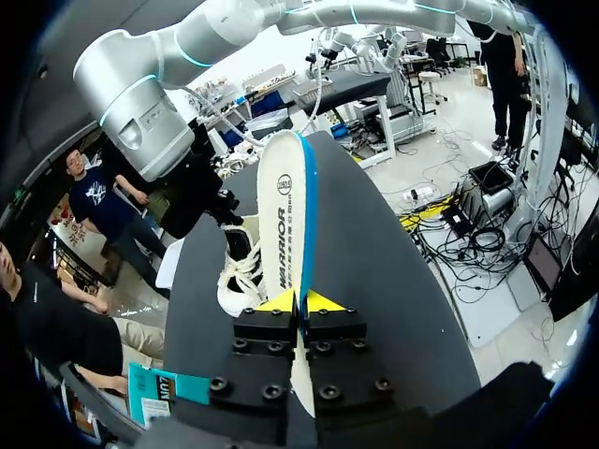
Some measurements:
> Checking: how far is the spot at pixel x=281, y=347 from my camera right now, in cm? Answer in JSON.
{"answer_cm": 6.7}
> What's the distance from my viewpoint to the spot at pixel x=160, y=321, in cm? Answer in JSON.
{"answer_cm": 163.1}
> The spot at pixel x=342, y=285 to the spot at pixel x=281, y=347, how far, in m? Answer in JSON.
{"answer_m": 0.286}
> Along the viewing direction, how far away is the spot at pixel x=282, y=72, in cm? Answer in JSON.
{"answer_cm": 337.1}
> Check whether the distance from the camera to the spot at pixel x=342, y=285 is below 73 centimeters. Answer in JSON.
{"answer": true}
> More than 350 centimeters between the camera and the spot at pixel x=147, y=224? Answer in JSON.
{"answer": false}
